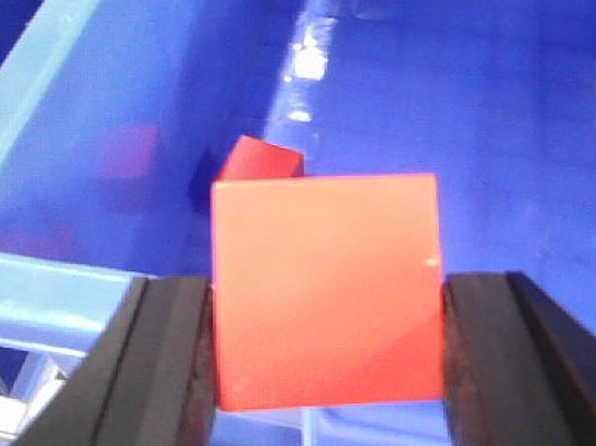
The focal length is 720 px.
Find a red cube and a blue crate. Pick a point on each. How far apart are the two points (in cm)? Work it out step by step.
Red cube: pixel (325, 291), depth ≈ 10.5 cm
Blue crate: pixel (47, 269), depth ≈ 19.0 cm
Gap in the image plane ≈ 7.3 cm
Depth gap = 19.0 - 10.5 = 8.5 cm
Distance = √(gap in the image plane² + depth gap²) = √(7.3² + 8.5²) = 11.2 cm
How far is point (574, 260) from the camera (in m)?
0.374
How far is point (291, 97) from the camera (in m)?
0.441
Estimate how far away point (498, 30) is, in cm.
48.2
